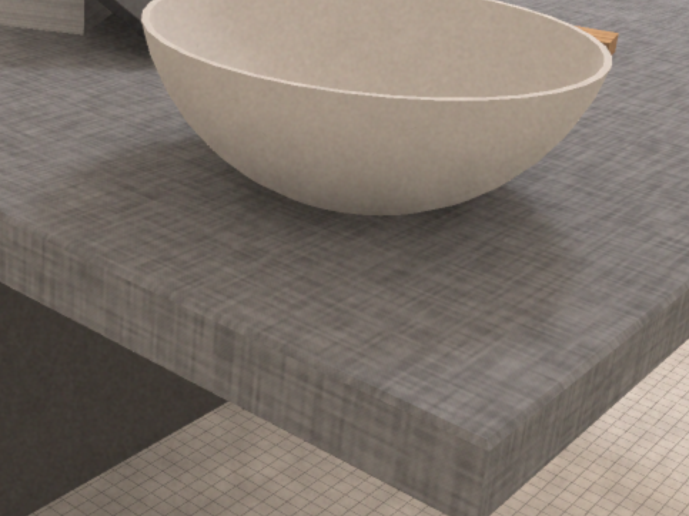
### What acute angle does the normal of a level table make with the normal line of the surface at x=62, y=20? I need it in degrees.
90

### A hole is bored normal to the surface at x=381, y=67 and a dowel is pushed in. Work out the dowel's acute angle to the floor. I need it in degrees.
36

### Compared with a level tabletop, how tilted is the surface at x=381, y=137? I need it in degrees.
65

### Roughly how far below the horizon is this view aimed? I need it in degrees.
25

